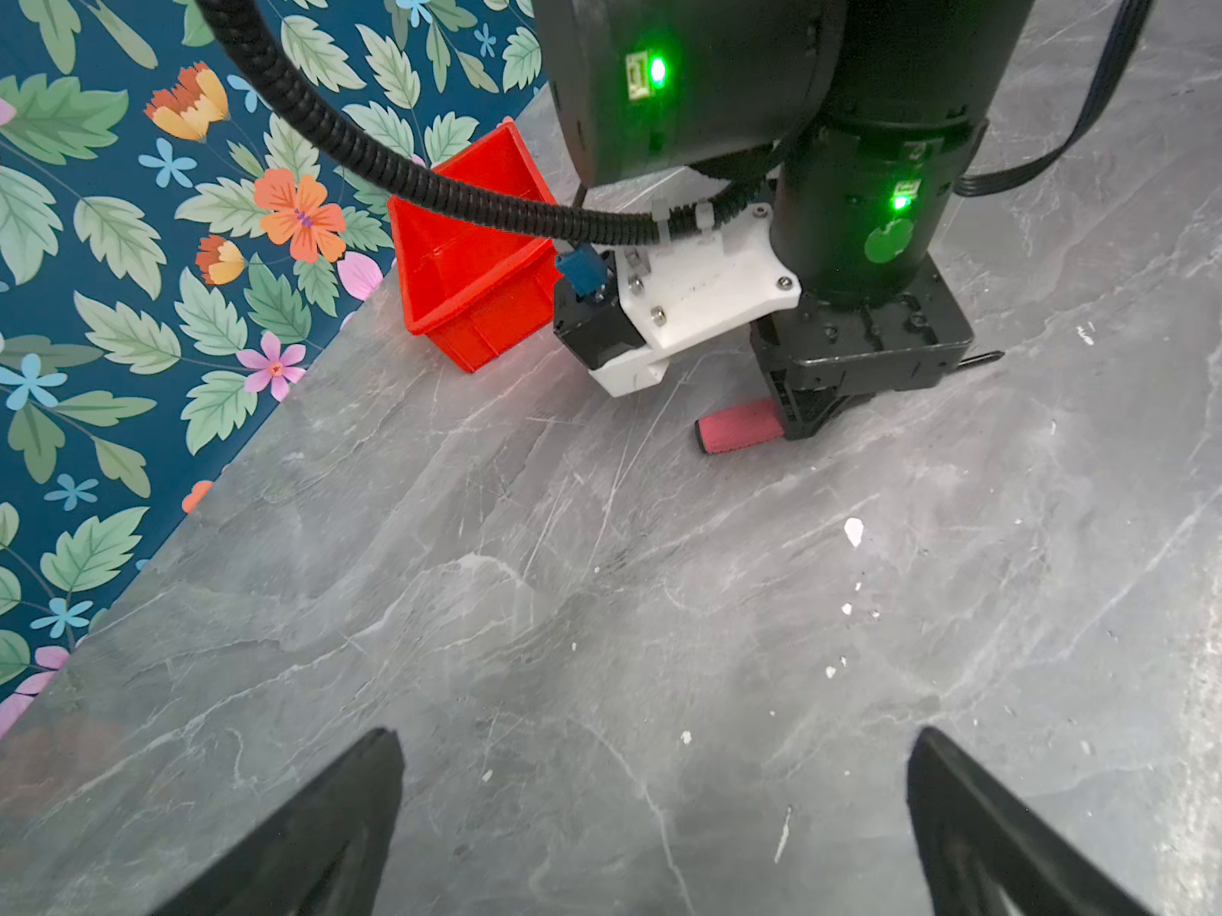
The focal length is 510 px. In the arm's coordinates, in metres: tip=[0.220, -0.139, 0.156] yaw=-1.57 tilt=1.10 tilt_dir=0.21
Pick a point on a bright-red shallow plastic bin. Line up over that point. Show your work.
Bright-red shallow plastic bin: at (479, 308)
Where the gripper would land: (801, 791)
Gap right in the image ≈ -0.180 m
Gap up in the image ≈ 0.281 m
Image right, in the arm's axes = (cos(yaw), sin(yaw)) = (cos(-1.57), sin(-1.57)) = (0.001, -1.000)
Image up, in the arm's axes = (-sin(yaw), cos(yaw)) = (1.000, 0.001)
Move = gap right × image right + gap up × image up = -0.180 × (0.001, -1.000) + 0.281 × (1.000, 0.001) = (0.281, 0.180) m
New position = tip + move = (0.220, -0.139) + (0.281, 0.180) = (0.501, 0.041) m
Distance to move = √(0.281² + 0.180²) = 0.334 m
Lined up already (within 0.02 m)? 0.334 ≥ 0.02, so no
